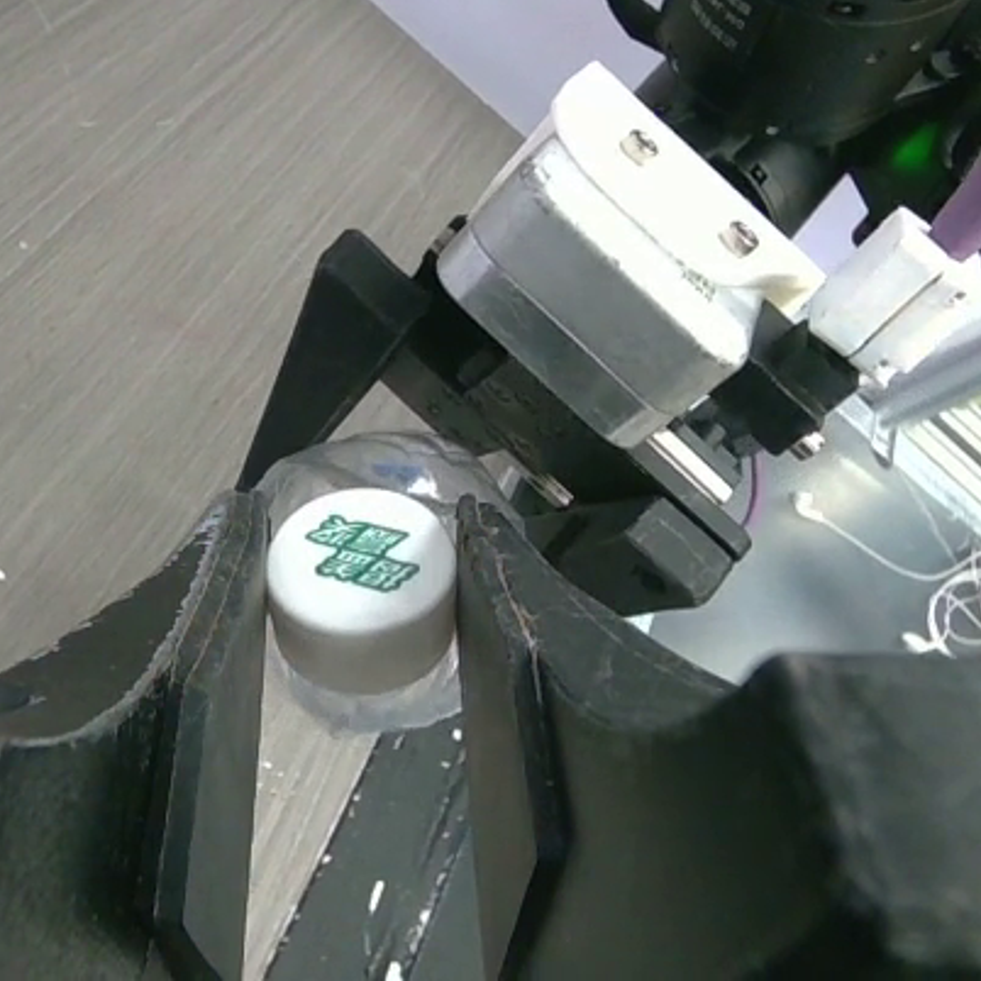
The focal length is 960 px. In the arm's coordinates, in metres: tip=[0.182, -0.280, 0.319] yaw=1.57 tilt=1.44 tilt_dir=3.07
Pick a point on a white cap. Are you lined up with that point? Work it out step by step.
White cap: pixel (362, 560)
Going straight down, the gripper lands at: (4, 801)
Offset right in the image ≈ -0.010 m, after correcting for the viewing angle (in raw pixels, the point is right of the landing spot)
Offset up in the image ≈ -0.016 m, after correcting for the viewing angle (in raw pixels, the point is above the landing spot)
Image right, in the arm's axes = (cos(yaw), sin(yaw)) = (cos(1.57), sin(1.57)) = (0.001, 1.000)
Image up, in the arm's axes = (-sin(yaw), cos(yaw)) = (-1.000, 0.001)
Move = offset right · image right + offset up · image up = -0.010 · (0.001, 1.000) + (-0.016) · (-1.000, 0.001) = (0.016, -0.010) m
New position = tip + move = (0.182, -0.280) + (0.016, -0.010) = (0.198, -0.290) m
Distance to move = √(0.016² + (-0.010)²) = 0.019 m
Lined up (within 0.02 m)? 0.019 < 0.02, so yes
